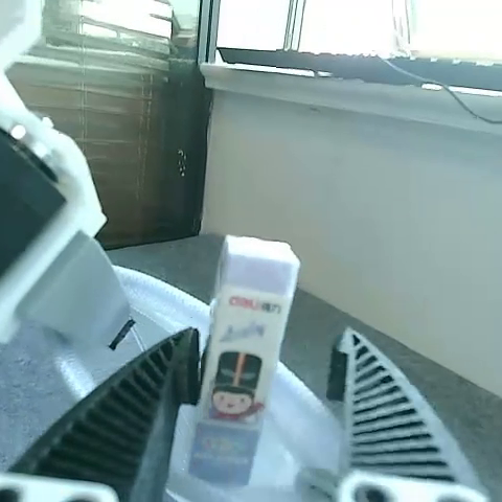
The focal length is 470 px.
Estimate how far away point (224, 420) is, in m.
0.121
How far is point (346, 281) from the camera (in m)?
0.575
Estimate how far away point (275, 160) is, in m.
0.629
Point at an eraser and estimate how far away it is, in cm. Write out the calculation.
Position in the image: (242, 357)
Edges: (206, 354), (275, 368)
Apparent span = √((275 - 206)² + (368 - 354)²) = 70 px
Real span ≈ 1.8 cm
Distance = focal length × real span / apparent span = 470 × 1.8 / 70 = 12.1 cm
